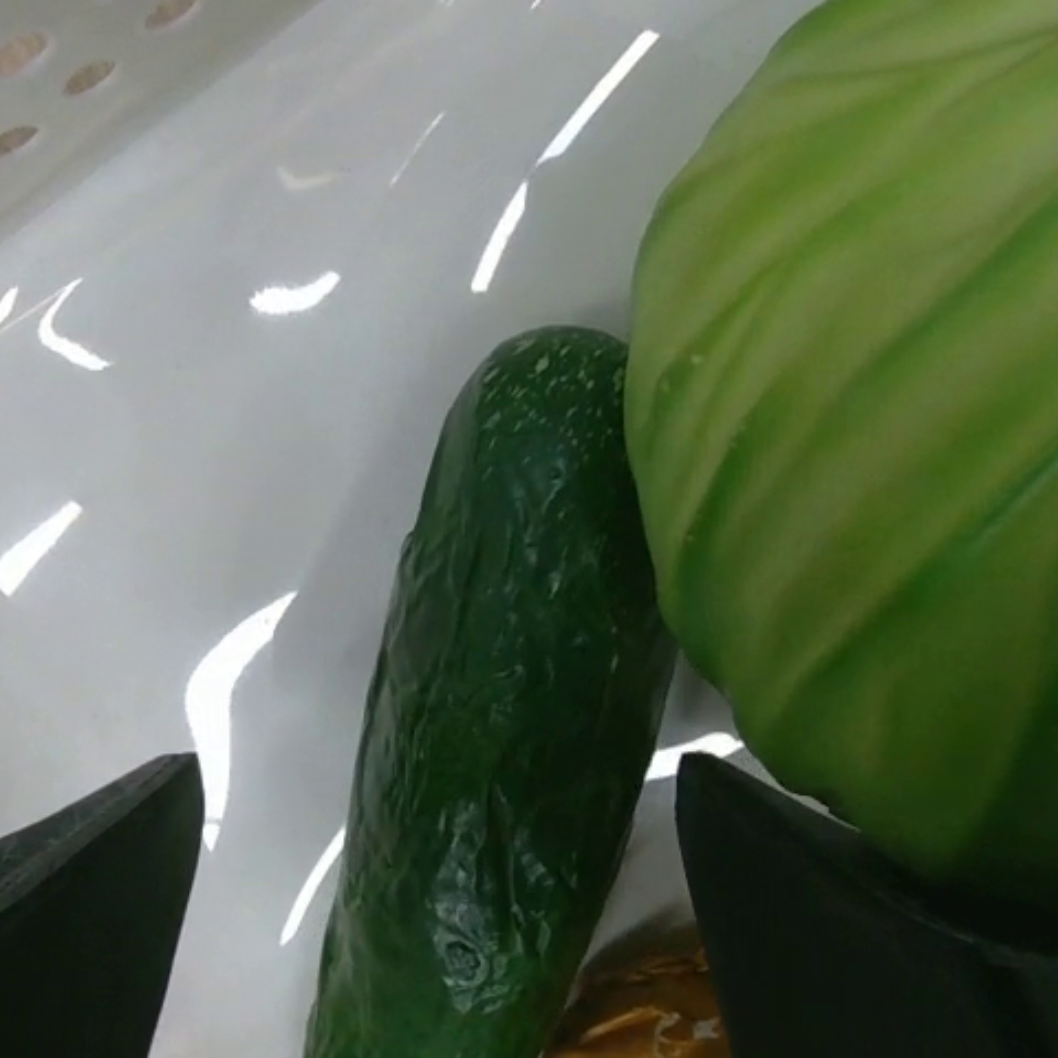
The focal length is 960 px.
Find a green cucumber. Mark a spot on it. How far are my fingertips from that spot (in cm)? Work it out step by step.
Where the fingertips would meet: at (433, 777), depth: about 14.6 cm
Green cucumber: at (525, 649), depth: about 12.2 cm
Forward = object depth - fingertip depth = 12.2 - 14.6 = -2.4 cm
Right of the fingertips: about 1.2 cm
Down from the fingertips: about -2.2 cm
Straight-line distance = sqrt(forward^2 + right^2 + down^2) = sqrt((-2.4)^2 + 1.2^2 + (-2.2)^2) = 3.5 cm
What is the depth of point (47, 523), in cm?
17.3
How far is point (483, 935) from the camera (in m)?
0.13
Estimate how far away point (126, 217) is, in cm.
15.4
